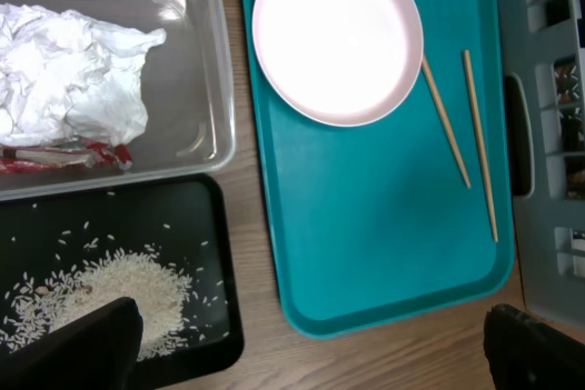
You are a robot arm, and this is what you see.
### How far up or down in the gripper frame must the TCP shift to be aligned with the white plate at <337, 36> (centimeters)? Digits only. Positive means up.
5.1

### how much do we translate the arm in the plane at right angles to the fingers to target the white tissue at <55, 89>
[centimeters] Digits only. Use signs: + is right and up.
-20.4, 2.0

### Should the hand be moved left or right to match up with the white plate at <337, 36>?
right

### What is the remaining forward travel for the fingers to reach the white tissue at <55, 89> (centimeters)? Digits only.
21.7

